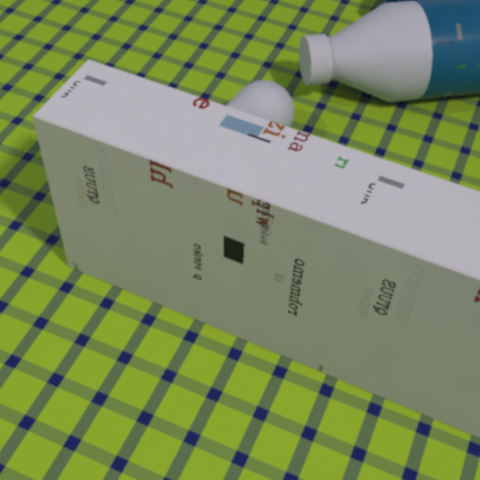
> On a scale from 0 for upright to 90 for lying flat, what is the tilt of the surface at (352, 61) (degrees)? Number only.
25
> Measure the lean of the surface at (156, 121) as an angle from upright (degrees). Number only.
90
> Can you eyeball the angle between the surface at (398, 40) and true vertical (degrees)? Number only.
47
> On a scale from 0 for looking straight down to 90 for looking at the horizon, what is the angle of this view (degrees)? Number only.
39
